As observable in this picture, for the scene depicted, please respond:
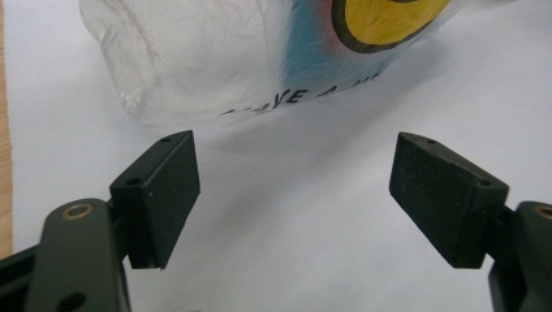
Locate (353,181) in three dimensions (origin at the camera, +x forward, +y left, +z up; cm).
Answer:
(16.1, -4.4, -1.4)

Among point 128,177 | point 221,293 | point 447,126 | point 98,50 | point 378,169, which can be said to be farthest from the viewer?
point 98,50

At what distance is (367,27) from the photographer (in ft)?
0.47

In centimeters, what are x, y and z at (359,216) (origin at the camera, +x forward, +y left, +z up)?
(14.9, -4.4, -3.2)

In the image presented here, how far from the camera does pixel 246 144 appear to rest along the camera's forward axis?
17.2 centimetres

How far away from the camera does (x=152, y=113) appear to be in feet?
0.59

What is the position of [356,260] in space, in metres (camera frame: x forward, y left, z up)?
(0.136, -0.039, -0.051)

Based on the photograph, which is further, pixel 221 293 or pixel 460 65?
pixel 460 65

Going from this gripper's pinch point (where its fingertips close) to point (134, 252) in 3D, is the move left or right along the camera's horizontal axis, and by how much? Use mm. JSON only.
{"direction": "left", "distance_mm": 43}

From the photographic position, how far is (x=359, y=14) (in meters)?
0.14

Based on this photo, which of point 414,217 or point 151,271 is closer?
point 414,217

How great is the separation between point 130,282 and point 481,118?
0.23 m

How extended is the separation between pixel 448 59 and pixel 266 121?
162mm

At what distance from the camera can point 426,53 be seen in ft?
0.75

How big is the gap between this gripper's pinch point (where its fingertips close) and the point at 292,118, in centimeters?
7.9

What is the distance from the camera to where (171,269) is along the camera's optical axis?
131 mm

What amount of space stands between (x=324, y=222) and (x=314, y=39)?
0.304 feet

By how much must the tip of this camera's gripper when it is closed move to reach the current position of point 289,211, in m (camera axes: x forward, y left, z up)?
(0.042, -0.002, -0.034)

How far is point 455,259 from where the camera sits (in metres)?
0.08

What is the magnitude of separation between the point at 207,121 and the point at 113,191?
0.11 meters

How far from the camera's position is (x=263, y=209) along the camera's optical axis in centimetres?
14.9

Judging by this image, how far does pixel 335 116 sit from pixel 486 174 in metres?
0.12

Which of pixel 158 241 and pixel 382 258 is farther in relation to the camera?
pixel 382 258

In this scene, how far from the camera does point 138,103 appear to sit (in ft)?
0.59

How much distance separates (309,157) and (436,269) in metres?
0.09

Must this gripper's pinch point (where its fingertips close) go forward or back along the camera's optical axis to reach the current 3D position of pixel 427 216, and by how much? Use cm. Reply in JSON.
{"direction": "back", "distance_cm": 1.9}

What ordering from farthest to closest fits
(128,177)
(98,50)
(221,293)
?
(98,50) > (221,293) > (128,177)
